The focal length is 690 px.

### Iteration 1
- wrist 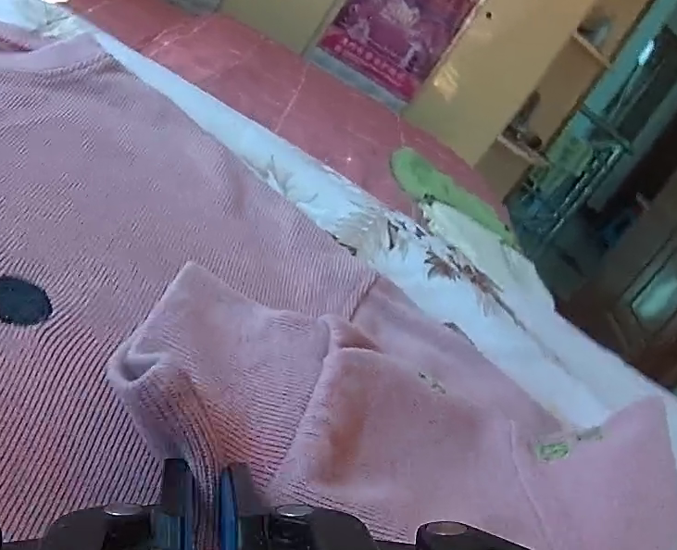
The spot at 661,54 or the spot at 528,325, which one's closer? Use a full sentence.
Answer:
From the camera's viewpoint, the closer of the spot at 528,325 and the spot at 661,54 is the spot at 528,325.
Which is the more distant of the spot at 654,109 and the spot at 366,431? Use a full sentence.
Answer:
In terms of distance to the camera, between the spot at 654,109 and the spot at 366,431 the larger belongs to the spot at 654,109.
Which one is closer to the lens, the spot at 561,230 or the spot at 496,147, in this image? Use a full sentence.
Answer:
In this photo, of the spot at 561,230 and the spot at 496,147, the one closer to the camera is the spot at 496,147.

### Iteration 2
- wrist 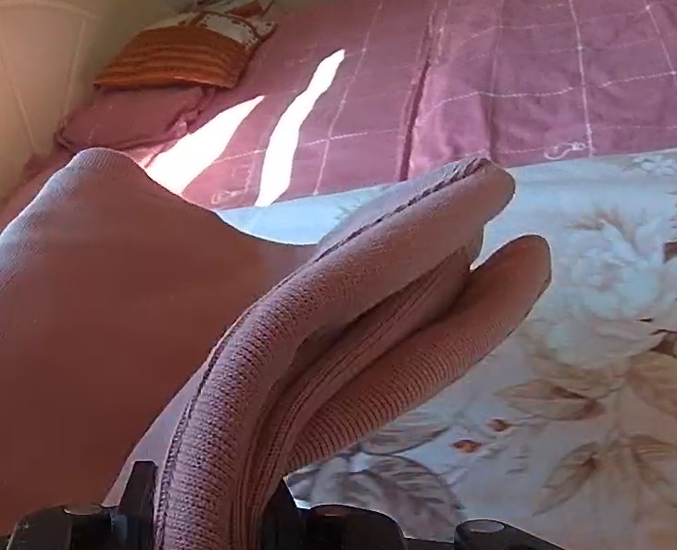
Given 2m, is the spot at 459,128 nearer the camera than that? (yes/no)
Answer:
yes
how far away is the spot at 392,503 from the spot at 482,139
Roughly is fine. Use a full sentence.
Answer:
A string stretched from the spot at 482,139 to the spot at 392,503 would measure 0.7m.
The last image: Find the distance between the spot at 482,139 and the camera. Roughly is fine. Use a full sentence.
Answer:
Along the camera's viewing axis, the spot at 482,139 is 1.0m out.
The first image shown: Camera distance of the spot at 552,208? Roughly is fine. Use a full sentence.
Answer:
The spot at 552,208 appears at a camera distance of 4.1m.
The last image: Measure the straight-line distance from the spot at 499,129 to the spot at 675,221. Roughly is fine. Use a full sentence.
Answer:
As the crow flies, the spot at 499,129 to the spot at 675,221 is 0.6m.
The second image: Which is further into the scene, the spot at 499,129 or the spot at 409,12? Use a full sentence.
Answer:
Given the spot at 499,129 and the spot at 409,12, the farther one from the lens is the spot at 409,12.
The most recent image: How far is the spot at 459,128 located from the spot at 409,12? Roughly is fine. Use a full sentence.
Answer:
The spot at 409,12 lies at a distance from the spot at 459,128 of about 0.8m.
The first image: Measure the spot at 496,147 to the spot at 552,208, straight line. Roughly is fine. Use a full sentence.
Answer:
The spot at 496,147 and the spot at 552,208 are 1.7m apart.
